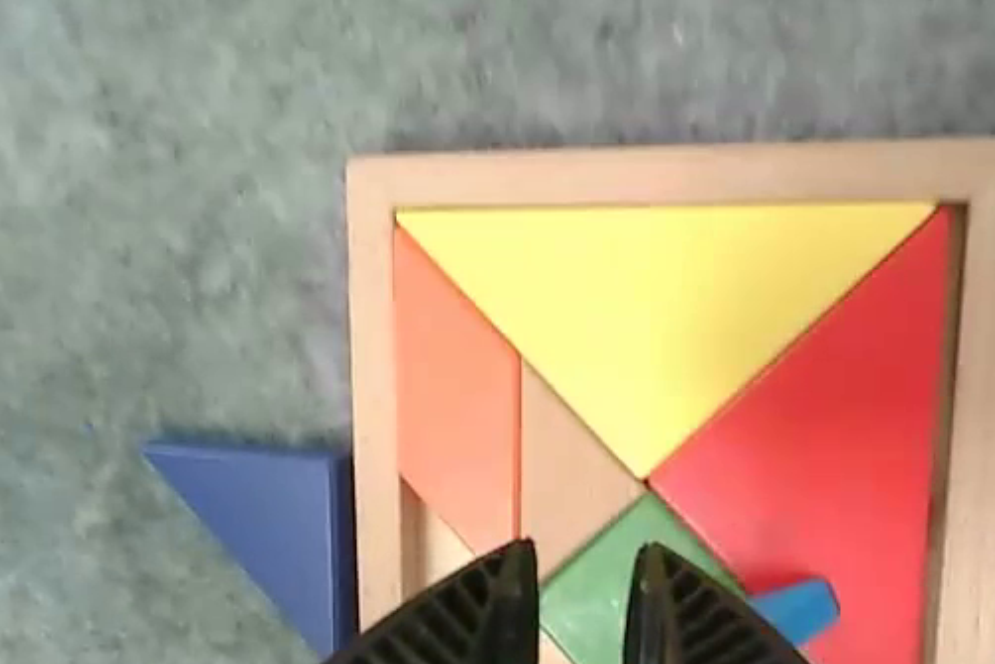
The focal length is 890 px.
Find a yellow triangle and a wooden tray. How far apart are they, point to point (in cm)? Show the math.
Yellow triangle: pixel (659, 300), depth ≈ 17.0 cm
Wooden tray: pixel (984, 448), depth ≈ 15.9 cm
Offset across the image ≈ 6.3 cm
Depth offset = 17.0 − 15.9 = 1.1 cm
Distance = √(offset across the image² + depth offset²) = √(6.3² + 1.1²) = 6.4 cm
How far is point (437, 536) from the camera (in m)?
0.195
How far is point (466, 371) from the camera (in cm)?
18.3
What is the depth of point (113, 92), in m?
0.203
